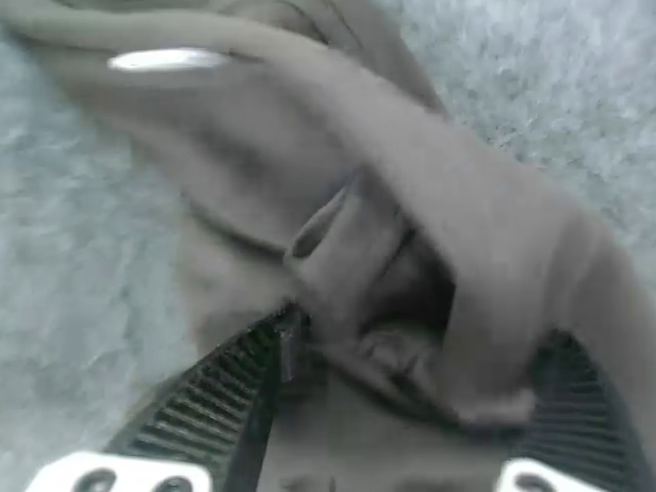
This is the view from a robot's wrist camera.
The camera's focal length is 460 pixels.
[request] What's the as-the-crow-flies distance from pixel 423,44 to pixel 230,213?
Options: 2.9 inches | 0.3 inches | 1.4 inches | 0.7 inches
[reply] 2.9 inches
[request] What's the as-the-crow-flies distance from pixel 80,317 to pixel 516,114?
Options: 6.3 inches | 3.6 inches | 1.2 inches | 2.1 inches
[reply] 6.3 inches
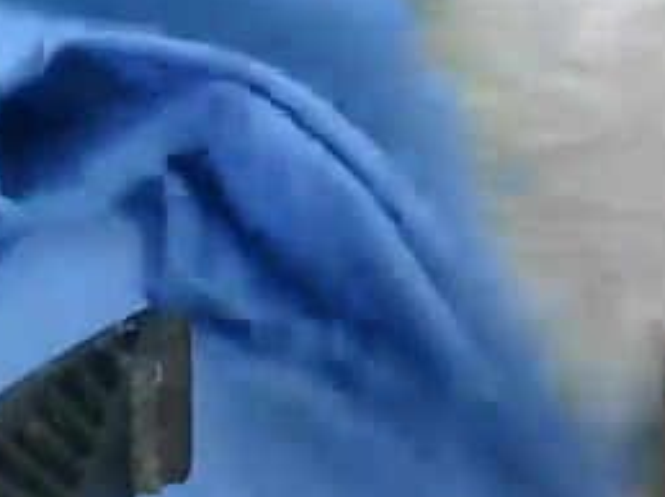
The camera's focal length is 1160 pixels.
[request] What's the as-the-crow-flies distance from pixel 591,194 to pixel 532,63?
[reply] 0.9 inches
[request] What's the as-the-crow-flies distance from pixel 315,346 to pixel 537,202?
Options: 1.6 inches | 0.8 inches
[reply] 1.6 inches
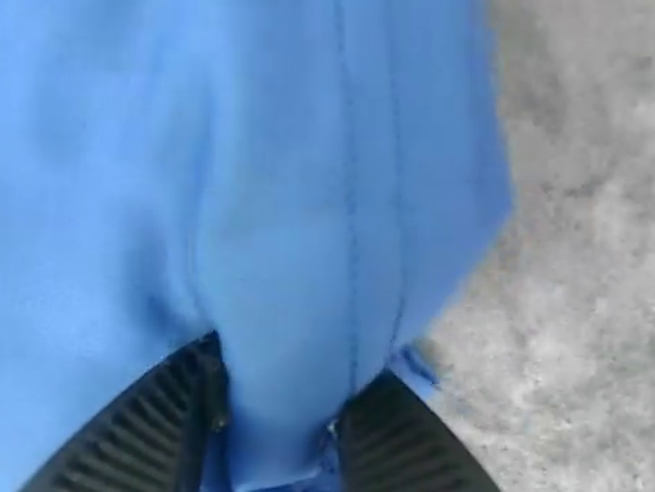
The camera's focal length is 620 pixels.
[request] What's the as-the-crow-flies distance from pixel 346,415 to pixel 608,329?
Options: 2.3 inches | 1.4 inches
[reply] 2.3 inches
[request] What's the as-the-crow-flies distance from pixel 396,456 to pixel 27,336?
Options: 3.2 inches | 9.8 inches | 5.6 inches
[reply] 3.2 inches
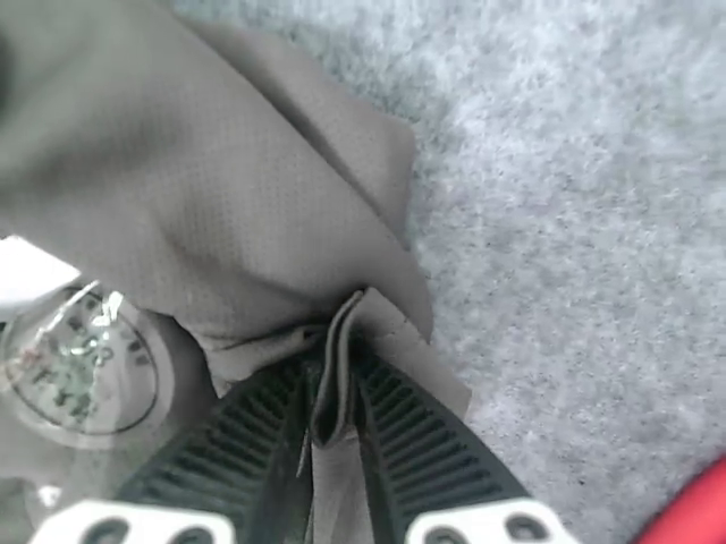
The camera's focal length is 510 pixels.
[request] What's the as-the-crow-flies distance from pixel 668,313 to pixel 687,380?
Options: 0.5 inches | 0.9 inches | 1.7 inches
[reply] 0.9 inches
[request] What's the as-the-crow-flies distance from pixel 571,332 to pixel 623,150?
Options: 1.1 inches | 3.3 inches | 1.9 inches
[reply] 1.9 inches
